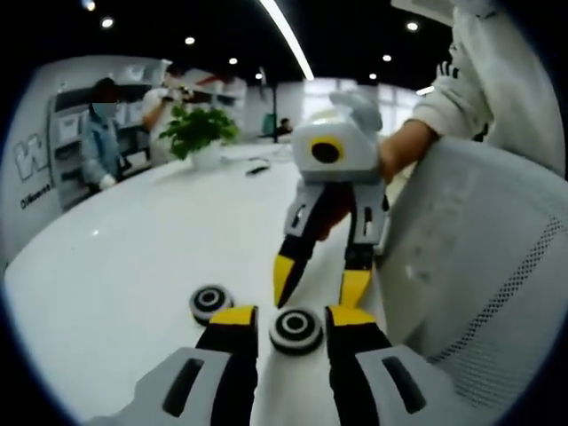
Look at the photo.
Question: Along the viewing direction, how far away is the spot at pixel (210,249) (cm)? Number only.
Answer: 25.0

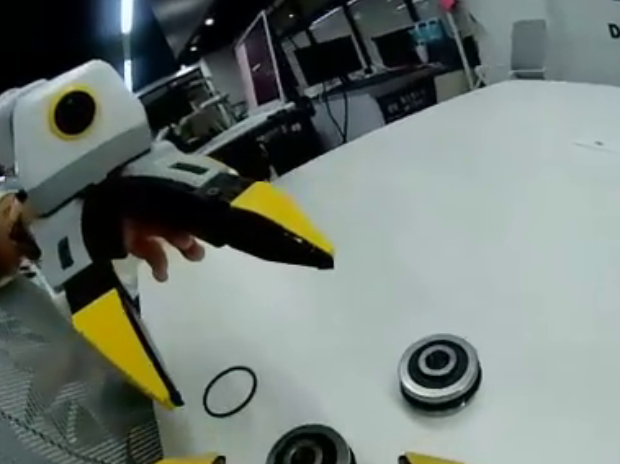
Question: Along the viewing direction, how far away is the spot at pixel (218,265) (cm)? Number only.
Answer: 41.2

